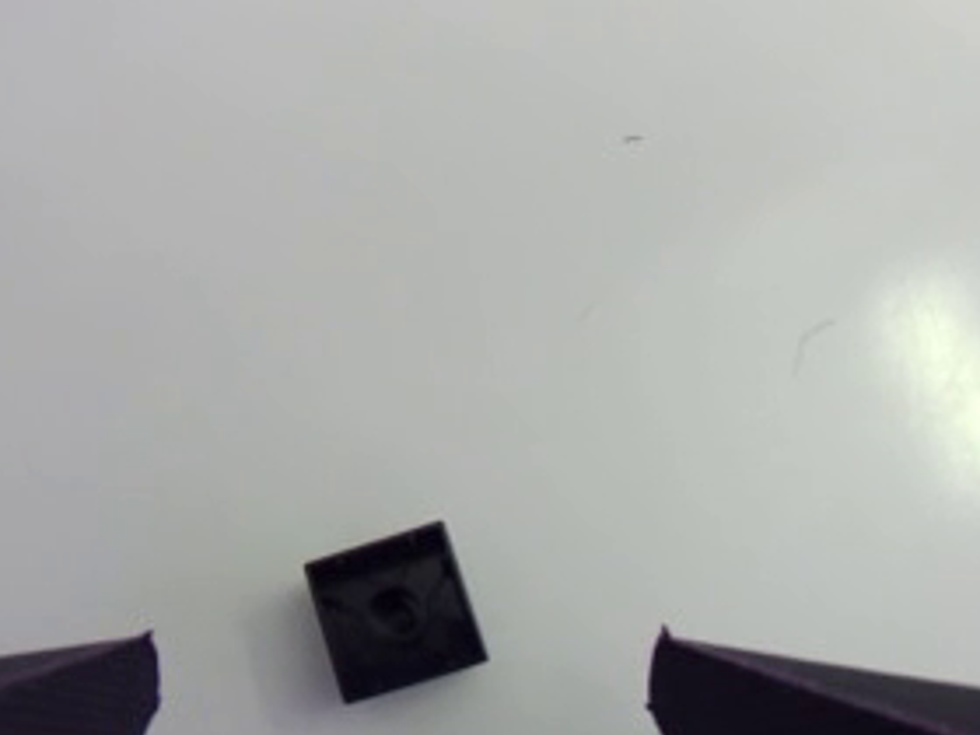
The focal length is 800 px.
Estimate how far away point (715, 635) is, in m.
0.18
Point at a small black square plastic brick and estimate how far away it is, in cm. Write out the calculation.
Pixel: (400, 628)
Edge pixels: (322, 635), (462, 591)
Span in the image = √((462 - 322)² + (635 - 591)²) = 147 px
Real span ≈ 3.1 cm
Depth = focal length · real span / span in the image = 800 · 3.1 / 147 = 16.9 cm
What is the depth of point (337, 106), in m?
0.23
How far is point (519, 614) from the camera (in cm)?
18.2
